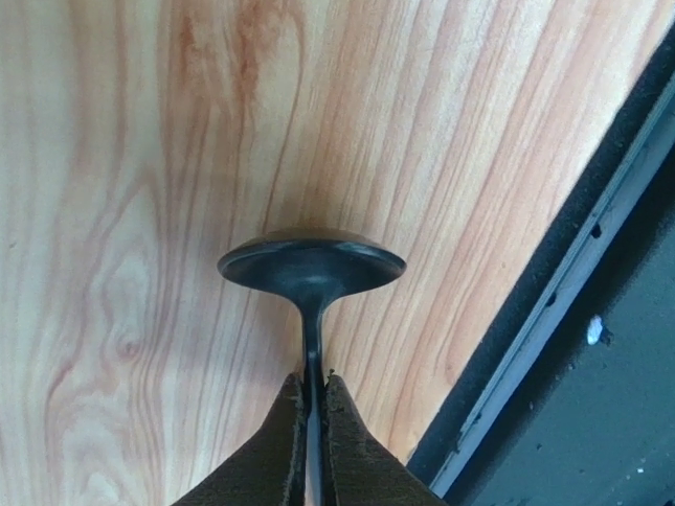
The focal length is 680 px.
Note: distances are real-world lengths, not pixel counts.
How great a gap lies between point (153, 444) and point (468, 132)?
0.108 meters

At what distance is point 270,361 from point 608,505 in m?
0.131

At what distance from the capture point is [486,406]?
0.563 feet

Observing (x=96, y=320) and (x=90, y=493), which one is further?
(x=90, y=493)

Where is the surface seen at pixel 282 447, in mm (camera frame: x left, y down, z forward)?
(8, 29, 99)

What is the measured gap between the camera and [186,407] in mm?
153

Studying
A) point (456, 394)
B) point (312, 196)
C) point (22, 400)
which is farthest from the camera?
point (456, 394)

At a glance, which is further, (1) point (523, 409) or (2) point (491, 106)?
(1) point (523, 409)

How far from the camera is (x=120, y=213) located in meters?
0.112

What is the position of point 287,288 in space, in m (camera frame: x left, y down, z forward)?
(0.009, 0.006, 0.120)

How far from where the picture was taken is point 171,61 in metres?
0.095

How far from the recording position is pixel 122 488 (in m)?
0.177

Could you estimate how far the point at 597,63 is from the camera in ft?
0.340

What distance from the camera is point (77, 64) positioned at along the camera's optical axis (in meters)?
0.094

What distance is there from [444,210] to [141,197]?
0.051 meters

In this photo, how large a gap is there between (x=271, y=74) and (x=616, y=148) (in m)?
0.061

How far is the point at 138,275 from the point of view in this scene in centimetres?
12.2

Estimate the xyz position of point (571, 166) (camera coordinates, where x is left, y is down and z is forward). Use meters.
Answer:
(-0.039, -0.014, 0.117)

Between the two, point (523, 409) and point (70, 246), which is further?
point (523, 409)

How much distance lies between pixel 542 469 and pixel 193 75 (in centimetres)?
14.9

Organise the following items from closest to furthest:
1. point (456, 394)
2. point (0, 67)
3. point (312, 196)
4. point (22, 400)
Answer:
point (0, 67), point (312, 196), point (22, 400), point (456, 394)

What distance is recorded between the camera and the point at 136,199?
11.1 cm

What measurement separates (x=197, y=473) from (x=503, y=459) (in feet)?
0.274
